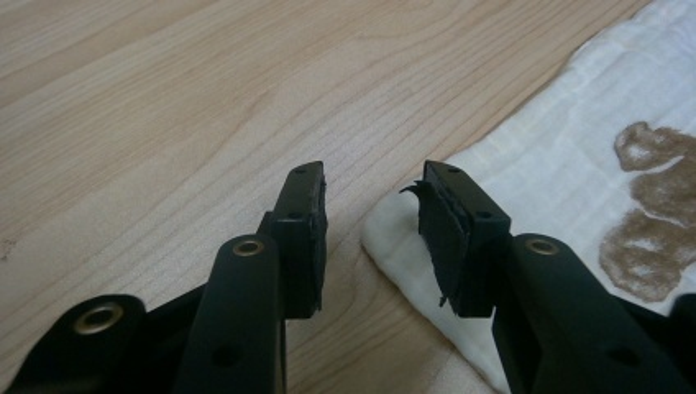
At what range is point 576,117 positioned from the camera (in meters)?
0.134

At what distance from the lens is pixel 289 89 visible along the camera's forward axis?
0.138 meters

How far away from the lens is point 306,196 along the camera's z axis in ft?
0.274

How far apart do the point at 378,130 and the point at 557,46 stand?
85mm

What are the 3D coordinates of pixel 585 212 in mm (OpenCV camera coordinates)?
(81, 5, 121)

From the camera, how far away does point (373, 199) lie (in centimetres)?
12.2

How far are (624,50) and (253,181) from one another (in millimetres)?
157

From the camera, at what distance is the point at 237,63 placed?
14.2cm

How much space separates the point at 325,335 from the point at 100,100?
121mm

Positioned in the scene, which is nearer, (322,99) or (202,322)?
(202,322)

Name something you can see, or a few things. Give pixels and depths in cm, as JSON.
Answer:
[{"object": "cloth", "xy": [558, 164], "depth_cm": 12.7}]

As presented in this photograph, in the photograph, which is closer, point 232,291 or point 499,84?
point 232,291

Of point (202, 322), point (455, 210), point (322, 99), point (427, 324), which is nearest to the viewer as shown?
point (202, 322)

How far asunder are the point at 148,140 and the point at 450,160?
110 millimetres

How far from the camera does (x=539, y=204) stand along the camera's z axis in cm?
12.2

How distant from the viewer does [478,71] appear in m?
0.141

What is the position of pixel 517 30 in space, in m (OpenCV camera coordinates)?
(0.071, -0.070, 0.148)

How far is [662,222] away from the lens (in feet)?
0.392
